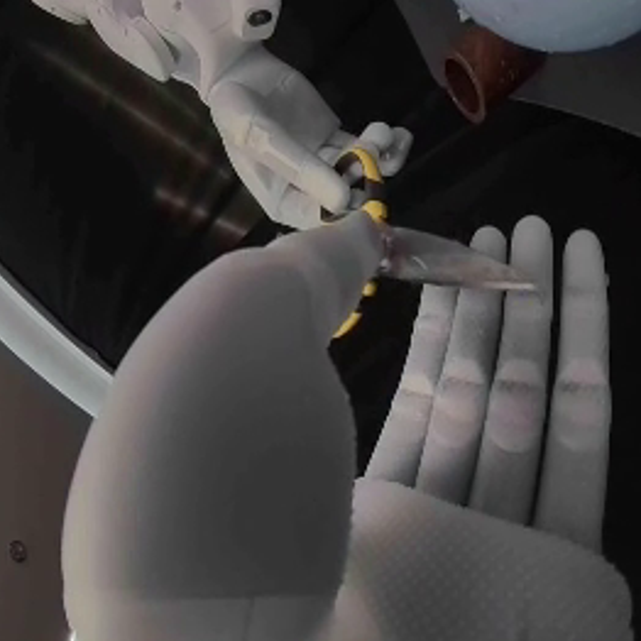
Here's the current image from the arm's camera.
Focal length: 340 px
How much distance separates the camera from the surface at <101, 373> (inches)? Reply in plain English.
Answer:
The surface at <101, 373> appears at a camera distance of 59.2 in.
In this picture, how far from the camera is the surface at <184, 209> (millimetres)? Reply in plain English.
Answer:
In camera coordinates, the surface at <184, 209> has a depth of 1181 mm.
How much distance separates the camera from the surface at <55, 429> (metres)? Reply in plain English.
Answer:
In camera coordinates, the surface at <55, 429> has a depth of 1.159 m.
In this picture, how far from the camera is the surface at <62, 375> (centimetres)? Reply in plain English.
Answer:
In camera coordinates, the surface at <62, 375> has a depth of 128.9 cm.
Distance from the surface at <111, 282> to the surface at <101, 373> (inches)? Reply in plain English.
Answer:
A string stretched from the surface at <101, 373> to the surface at <111, 282> would measure 18.0 in.
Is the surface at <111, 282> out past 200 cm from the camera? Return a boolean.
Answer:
false
